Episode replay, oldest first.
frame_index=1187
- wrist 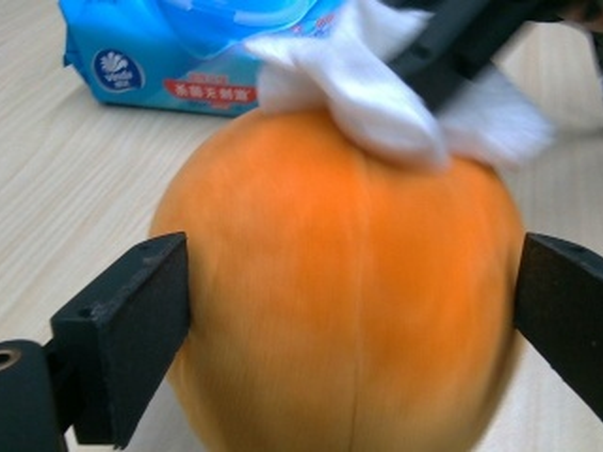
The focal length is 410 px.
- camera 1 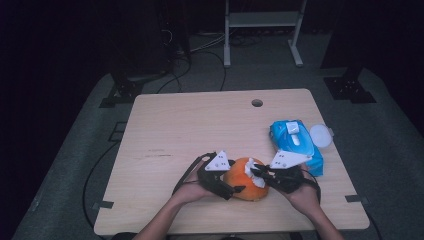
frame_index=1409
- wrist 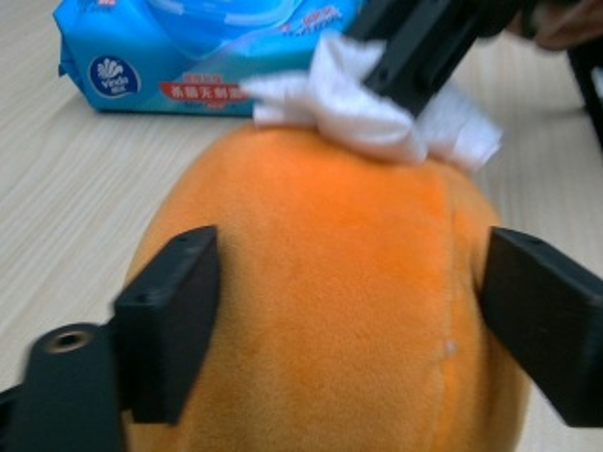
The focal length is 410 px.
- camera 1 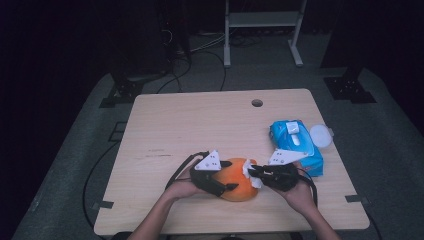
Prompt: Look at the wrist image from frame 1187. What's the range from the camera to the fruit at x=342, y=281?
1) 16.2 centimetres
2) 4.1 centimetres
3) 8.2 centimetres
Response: 3

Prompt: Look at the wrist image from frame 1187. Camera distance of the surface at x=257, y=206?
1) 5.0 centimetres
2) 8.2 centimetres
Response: 2

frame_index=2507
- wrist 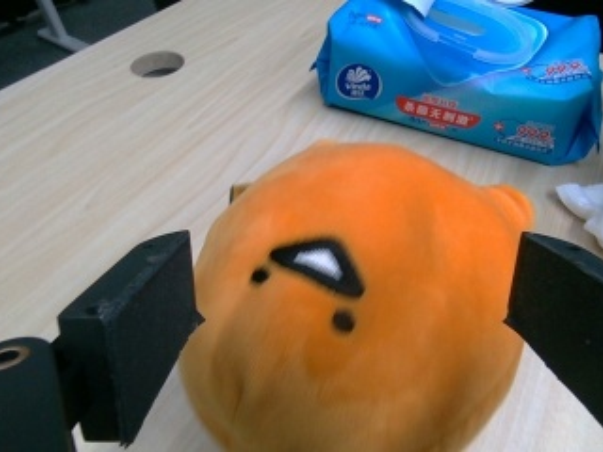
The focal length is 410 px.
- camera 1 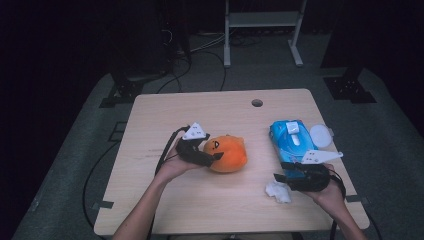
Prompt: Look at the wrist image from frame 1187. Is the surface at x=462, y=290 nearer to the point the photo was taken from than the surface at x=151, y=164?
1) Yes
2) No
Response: 1

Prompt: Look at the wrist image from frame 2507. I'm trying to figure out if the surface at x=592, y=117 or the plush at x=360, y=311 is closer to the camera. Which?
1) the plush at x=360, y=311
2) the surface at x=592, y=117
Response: 1

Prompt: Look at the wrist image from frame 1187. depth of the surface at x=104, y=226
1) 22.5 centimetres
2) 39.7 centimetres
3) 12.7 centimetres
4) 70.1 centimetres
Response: 1

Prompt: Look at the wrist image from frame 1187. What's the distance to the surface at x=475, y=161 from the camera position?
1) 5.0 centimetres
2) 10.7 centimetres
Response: 2

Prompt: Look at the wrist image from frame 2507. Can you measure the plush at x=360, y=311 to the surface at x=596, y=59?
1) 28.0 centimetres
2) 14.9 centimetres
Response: 1

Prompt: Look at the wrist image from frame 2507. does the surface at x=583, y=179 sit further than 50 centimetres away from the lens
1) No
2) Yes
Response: 1

